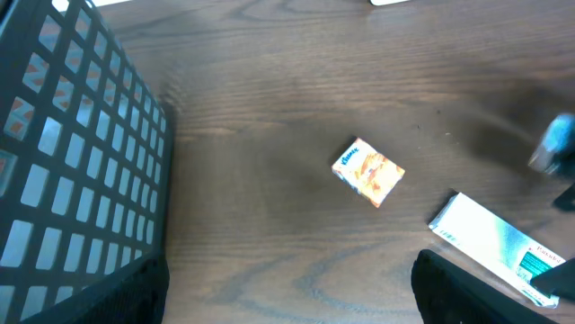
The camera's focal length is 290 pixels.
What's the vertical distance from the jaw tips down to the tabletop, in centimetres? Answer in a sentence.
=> I'd estimate 27.4cm.
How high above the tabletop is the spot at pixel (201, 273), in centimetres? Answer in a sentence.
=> Its height is 0.0cm.
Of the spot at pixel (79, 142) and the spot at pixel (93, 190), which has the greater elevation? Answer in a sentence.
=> The spot at pixel (79, 142) is higher.
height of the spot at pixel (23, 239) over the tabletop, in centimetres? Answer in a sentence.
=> It's 21.8cm up.
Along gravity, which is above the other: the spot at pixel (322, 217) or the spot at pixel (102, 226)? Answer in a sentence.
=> It's the spot at pixel (102, 226).
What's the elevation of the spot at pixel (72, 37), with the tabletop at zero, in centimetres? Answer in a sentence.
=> Its height is 22.4cm.
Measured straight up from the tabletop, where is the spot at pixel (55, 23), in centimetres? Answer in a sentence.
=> It's 24.2cm up.
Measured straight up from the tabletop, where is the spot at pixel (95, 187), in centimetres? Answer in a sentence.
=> It's 16.4cm up.
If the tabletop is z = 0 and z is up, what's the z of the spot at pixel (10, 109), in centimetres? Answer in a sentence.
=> Its height is 25.1cm.
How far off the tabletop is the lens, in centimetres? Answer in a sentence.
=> The camera is at 37.4cm.
